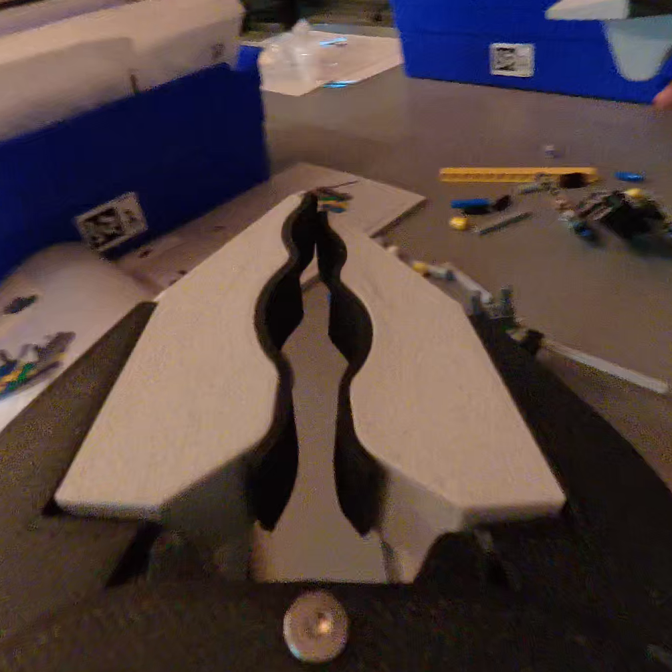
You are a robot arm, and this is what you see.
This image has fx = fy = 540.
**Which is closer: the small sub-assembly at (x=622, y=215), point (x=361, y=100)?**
The small sub-assembly at (x=622, y=215)

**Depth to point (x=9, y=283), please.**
11.8 inches

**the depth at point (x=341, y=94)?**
21.9 inches

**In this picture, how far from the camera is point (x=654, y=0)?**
10.6 inches

